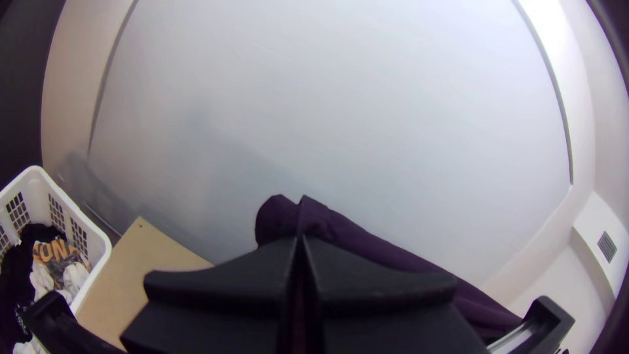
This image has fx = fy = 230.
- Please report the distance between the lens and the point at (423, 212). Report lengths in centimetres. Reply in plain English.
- From the viewpoint of this photo, the point at (423, 212) is 58.5 cm away.
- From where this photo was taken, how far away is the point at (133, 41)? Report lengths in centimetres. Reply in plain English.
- Along the camera's viewing axis, the point at (133, 41) is 39.5 cm out.
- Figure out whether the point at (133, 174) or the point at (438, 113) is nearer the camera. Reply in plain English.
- The nearer to the camera, of the point at (438, 113) and the point at (133, 174), is the point at (438, 113).
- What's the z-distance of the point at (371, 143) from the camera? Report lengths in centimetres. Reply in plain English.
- The point at (371, 143) sits 50.1 cm from the camera.
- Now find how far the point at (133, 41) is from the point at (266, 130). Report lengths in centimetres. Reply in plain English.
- From the point at (266, 130) to the point at (133, 41) it is 46.4 cm.
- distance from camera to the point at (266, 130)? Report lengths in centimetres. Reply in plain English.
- The point at (266, 130) appears at a camera distance of 50.4 cm.
